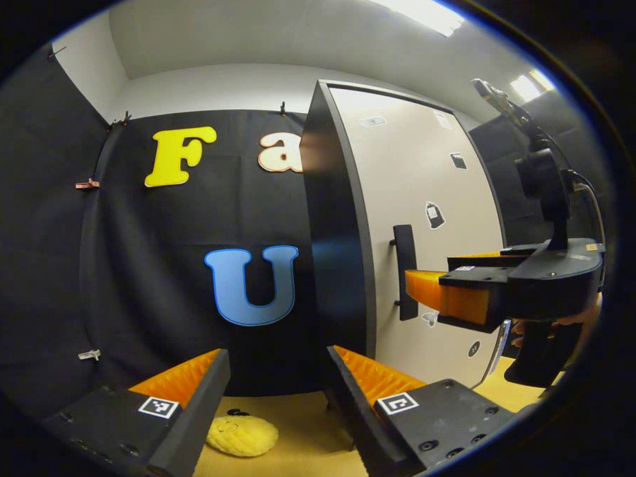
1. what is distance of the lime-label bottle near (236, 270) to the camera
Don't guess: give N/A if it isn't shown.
N/A
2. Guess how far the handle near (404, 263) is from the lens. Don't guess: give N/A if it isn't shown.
roughly 0.308 metres
